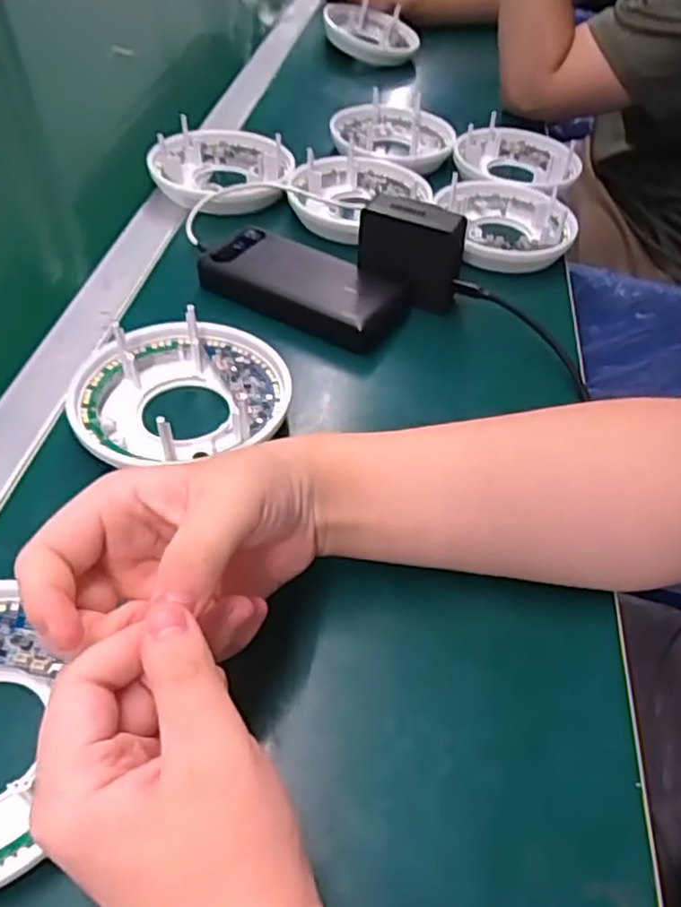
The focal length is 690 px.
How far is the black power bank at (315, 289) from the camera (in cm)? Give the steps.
Edge pixels: (202, 253), (389, 334)
Actual size ≈ 16.1 cm
Size in pixels = √((389 - 202)² + (334 - 253)²) = 204 px
Depth = focal length · actual size / size in pixels = 690 · 16.1 / 204 = 54.5 cm
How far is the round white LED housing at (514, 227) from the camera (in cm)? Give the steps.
Edge pixels: (435, 203), (568, 207)
Actual size ≈ 12.4 cm
Size in pixels = √((568 - 435)² + (207 - 203)²) = 133 px
Depth = focal length · actual size / size in pixels = 690 · 12.4 / 133 = 64.3 cm
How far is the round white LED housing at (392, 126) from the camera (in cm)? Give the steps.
Edge pixels: (332, 116), (454, 148)
Actual size ≈ 13.6 cm
Size in pixels = √((454 - 332)² + (148 - 116)²) = 126 px
Depth = focal length · actual size / size in pixels = 690 · 13.6 / 126 = 74.5 cm
